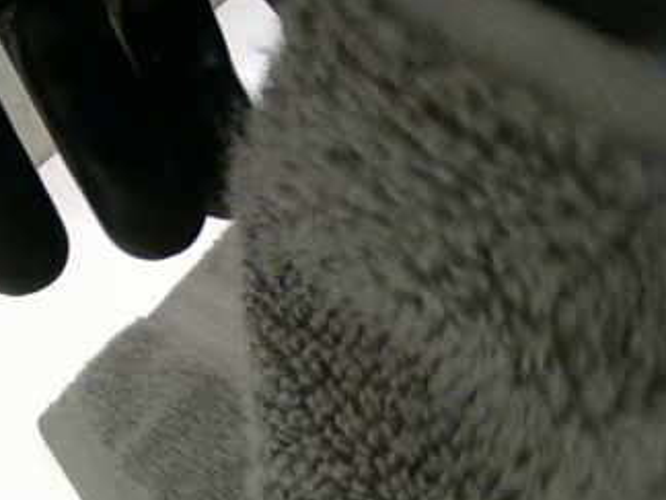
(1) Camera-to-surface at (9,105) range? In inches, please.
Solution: Its depth is about 25.9 in.
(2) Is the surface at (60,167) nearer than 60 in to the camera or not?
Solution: Yes
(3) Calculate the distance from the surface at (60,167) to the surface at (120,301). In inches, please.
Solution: roughly 11.0 in
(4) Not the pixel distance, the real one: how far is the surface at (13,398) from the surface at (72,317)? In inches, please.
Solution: The distance is about 2.1 in.
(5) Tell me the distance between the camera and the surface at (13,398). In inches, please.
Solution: The depth is 15.7 in.
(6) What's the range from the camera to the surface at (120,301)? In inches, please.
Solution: 16.3 in from the camera.
